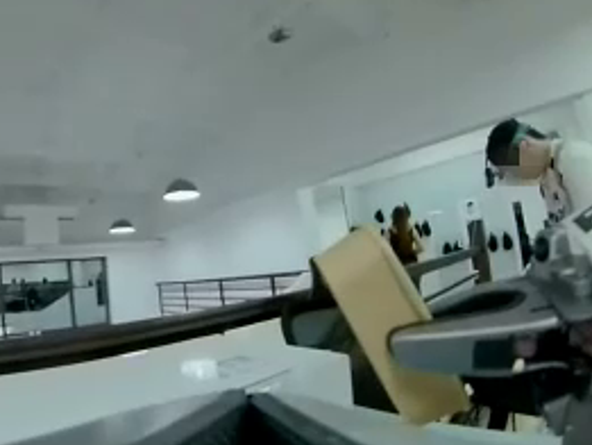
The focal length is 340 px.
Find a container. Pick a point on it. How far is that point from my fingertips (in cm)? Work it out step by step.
Where the fingertips would meet: pixel (276, 378), depth ≈ 11.0 cm
Container: pixel (377, 323), depth ≈ 21.7 cm
Forward = object depth − fingertip depth = 21.7 − 11.0 = 10.7 cm
Right of the fingertips ≈ 7.5 cm
Down from the fingertips ≈ 1.5 cm
Total distance = √(forward² + right² + down²) = √(10.7² + 7.5² + 1.5²) = 13.2 cm
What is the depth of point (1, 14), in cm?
234.5
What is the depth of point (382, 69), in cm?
365.8
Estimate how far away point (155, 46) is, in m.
3.324
